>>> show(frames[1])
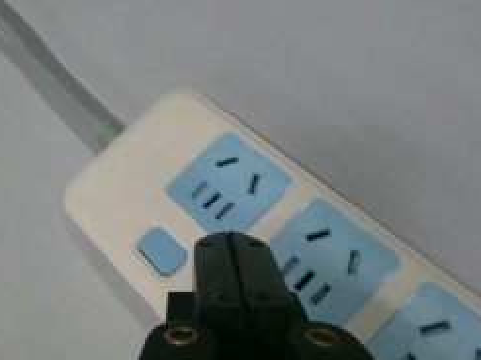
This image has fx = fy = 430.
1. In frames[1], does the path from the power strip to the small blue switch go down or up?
Down.
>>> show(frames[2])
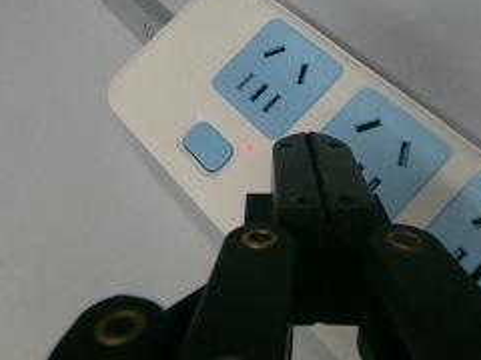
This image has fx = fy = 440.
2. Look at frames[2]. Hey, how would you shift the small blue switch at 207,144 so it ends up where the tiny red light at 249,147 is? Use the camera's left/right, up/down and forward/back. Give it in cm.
1.4 cm to the right, 0.1 cm down and 0.4 cm back.
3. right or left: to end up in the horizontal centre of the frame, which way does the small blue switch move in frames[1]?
Right.
